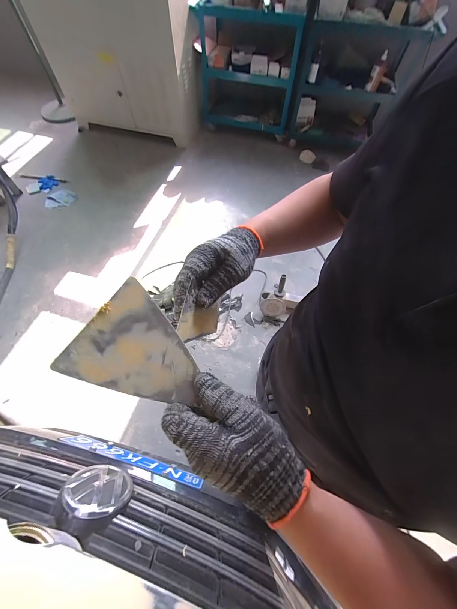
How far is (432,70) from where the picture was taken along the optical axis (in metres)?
0.196

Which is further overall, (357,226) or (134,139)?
(134,139)

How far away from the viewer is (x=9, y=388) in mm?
1252

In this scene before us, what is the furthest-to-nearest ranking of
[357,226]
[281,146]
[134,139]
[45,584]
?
[134,139], [281,146], [45,584], [357,226]

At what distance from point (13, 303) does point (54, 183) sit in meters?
1.098

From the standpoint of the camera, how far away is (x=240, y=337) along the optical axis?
4.568 feet

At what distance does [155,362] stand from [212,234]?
163.0 cm

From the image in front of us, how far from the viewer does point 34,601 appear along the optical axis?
0.328 m

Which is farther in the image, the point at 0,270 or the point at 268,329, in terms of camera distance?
the point at 0,270

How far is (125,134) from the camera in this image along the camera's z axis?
91.24 inches

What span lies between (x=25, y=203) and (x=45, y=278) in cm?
71.1

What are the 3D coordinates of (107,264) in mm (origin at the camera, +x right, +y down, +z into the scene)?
(-762, -248, 1576)

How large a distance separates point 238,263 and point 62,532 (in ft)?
2.023

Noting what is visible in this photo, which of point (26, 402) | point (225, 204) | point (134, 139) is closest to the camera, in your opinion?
point (26, 402)

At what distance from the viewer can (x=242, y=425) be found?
0.660ft

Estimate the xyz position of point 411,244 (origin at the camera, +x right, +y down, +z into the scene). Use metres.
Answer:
(0.148, -0.048, 0.203)

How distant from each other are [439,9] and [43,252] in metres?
2.626

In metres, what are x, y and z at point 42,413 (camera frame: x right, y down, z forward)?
(-0.884, 0.515, 1.191)

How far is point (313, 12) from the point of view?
1.379 metres

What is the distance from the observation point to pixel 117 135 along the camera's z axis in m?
2.303

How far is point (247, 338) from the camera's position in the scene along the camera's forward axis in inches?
54.72

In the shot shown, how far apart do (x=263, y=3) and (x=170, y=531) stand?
97.59 inches

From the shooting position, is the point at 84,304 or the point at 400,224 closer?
the point at 400,224
